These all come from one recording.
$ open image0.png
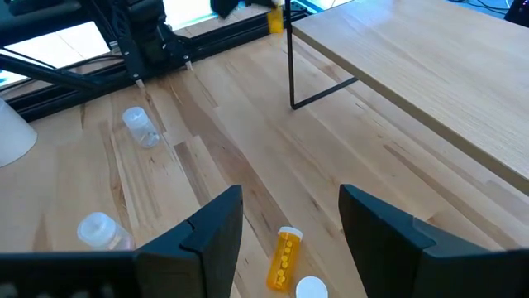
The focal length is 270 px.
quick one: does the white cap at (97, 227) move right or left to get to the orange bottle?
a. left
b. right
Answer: b.
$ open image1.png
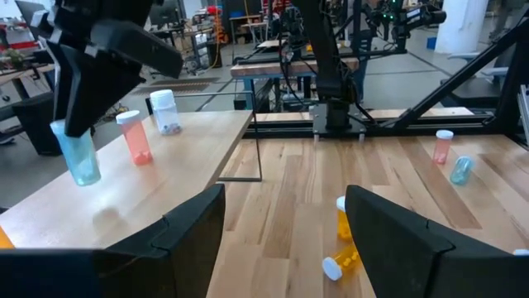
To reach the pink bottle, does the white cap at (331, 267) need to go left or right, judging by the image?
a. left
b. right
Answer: a.
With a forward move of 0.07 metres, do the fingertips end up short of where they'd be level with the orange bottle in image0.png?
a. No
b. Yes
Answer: b.
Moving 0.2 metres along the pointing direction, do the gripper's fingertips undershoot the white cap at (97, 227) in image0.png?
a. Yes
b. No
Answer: b.
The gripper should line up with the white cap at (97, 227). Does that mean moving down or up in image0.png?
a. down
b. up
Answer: a.
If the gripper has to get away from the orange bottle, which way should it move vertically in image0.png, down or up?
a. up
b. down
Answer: a.
